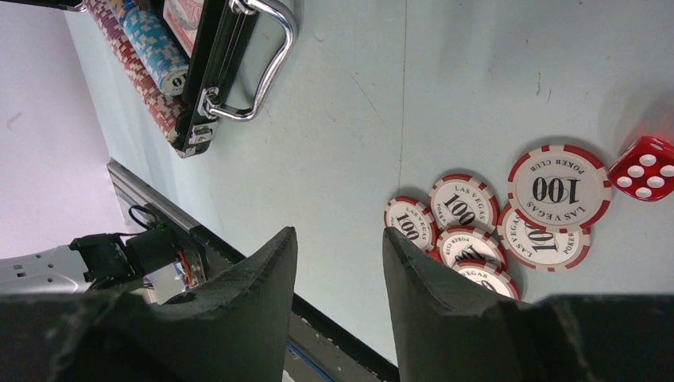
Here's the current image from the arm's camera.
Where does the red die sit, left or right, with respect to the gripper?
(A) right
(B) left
(A) right
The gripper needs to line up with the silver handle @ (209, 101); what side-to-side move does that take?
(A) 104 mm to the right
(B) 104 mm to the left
(B) 104 mm to the left
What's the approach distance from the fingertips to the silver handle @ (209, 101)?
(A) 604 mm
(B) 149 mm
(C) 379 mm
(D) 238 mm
(B) 149 mm
